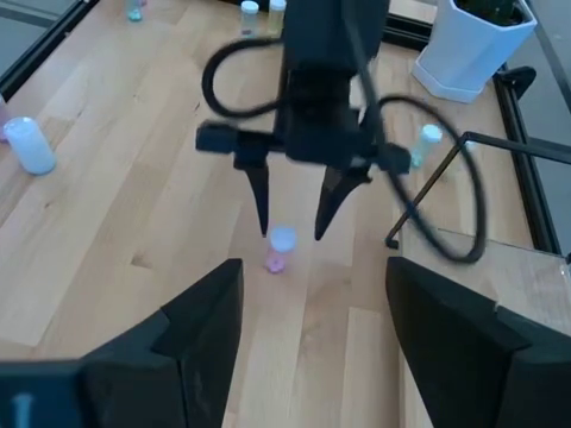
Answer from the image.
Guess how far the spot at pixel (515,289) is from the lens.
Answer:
412 mm from the camera.
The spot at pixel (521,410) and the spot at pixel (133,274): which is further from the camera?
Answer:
That would be the spot at pixel (133,274).
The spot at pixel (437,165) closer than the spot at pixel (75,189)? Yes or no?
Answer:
no
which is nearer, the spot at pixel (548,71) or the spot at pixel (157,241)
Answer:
The spot at pixel (157,241) is the nearer one.
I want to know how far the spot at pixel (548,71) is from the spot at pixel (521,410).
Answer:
Just about 3028 mm.
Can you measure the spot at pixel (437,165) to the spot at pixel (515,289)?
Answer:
That's roughly 215 mm.
